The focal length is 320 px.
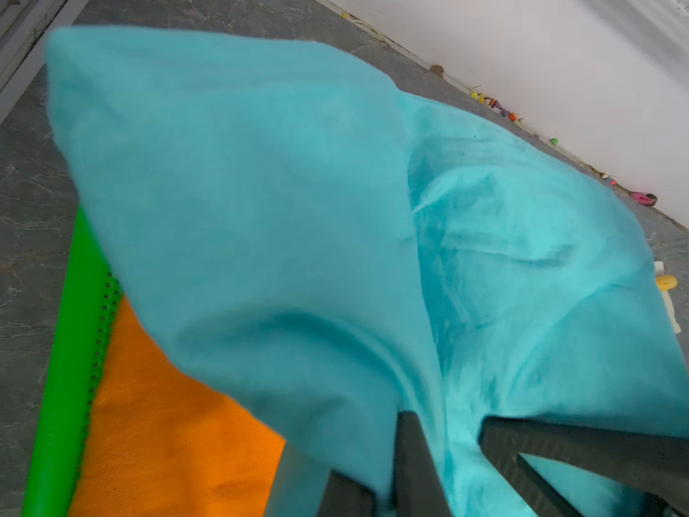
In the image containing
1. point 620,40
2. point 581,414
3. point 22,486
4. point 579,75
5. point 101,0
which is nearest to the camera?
point 581,414

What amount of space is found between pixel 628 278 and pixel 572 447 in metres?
0.08

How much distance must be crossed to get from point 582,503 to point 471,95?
0.53 metres

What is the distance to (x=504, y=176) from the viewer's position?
0.444 feet

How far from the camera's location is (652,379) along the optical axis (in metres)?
0.13

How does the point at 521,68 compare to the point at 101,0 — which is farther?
the point at 521,68

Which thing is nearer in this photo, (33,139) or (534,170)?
(534,170)

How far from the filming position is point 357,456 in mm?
69

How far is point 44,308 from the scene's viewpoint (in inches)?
11.68

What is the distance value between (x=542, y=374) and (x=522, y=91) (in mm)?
500

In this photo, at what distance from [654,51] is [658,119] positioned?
12.4 cm

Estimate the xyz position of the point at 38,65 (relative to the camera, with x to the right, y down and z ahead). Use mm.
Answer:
(-289, -172, 326)

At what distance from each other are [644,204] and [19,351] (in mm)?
937

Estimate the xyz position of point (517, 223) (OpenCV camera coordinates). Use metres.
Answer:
(0.079, -0.015, 0.137)

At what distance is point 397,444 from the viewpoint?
0.07 metres

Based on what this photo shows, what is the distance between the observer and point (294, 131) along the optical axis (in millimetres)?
104

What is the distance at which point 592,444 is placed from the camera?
11.7 cm

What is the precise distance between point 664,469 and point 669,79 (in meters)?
0.55

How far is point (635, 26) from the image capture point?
14.10 inches

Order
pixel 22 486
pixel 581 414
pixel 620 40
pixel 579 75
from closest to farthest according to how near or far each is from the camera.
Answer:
pixel 581 414
pixel 22 486
pixel 620 40
pixel 579 75

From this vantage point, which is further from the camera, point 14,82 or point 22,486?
point 14,82

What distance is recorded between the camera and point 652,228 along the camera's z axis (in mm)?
574

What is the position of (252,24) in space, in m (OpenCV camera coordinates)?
(-0.112, -0.269, 0.396)
